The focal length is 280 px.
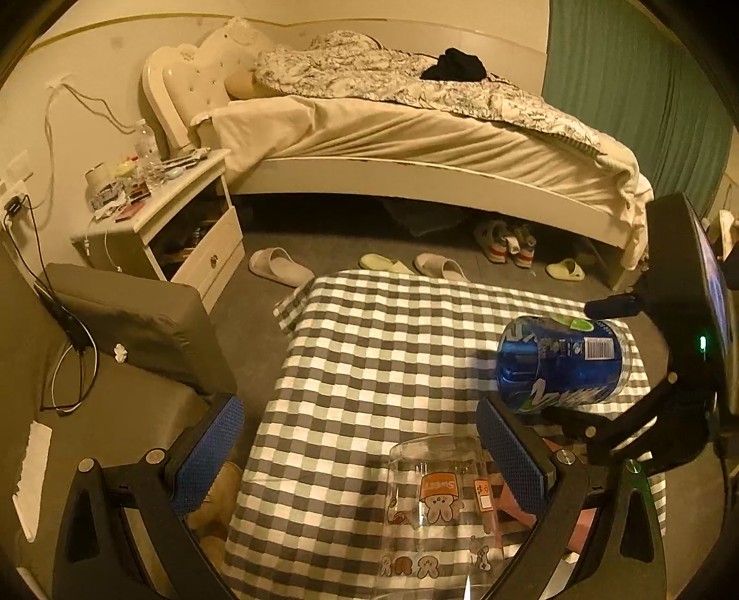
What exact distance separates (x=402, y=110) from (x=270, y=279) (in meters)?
0.76

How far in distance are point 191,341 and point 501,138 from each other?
101.0 cm

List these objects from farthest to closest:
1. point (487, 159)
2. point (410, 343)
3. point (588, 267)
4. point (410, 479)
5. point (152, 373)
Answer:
point (588, 267), point (487, 159), point (152, 373), point (410, 343), point (410, 479)

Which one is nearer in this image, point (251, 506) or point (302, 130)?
point (251, 506)

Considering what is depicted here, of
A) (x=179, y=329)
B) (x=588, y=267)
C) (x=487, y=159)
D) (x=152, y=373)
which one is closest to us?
(x=179, y=329)

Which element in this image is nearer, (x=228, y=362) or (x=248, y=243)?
(x=228, y=362)

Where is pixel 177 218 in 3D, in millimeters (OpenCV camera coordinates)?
(-662, -357, 839)

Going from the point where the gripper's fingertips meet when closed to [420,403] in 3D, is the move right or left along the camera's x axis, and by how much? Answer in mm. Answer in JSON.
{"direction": "right", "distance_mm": 45}

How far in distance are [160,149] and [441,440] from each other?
52.34 inches

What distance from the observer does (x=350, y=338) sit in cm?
23.5

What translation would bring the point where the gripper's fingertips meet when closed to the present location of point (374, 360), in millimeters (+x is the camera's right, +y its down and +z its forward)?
(12, 0, 93)

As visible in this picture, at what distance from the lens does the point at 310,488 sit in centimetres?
15.9

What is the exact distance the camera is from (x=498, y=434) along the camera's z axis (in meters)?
0.09

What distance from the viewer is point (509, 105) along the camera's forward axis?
26.04 inches

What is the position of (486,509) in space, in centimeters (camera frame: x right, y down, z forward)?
(8.6, 13.1, 14.6)

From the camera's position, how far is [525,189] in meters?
0.81

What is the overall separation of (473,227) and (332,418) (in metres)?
1.29

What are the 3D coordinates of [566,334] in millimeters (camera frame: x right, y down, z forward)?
(142, 13, 157)

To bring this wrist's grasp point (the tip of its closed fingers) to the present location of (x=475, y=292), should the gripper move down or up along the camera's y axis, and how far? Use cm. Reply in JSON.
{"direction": "up", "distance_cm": 5.8}

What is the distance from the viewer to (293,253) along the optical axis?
1.12 metres

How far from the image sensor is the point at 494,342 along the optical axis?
0.23m

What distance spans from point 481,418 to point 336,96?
108.8 centimetres

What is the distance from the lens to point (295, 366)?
0.22 metres

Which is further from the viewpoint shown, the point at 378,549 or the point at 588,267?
the point at 588,267

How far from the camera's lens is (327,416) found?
19.1 cm

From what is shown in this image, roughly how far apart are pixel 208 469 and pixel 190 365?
0.41 metres

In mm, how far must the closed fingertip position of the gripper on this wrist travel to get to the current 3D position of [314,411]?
78
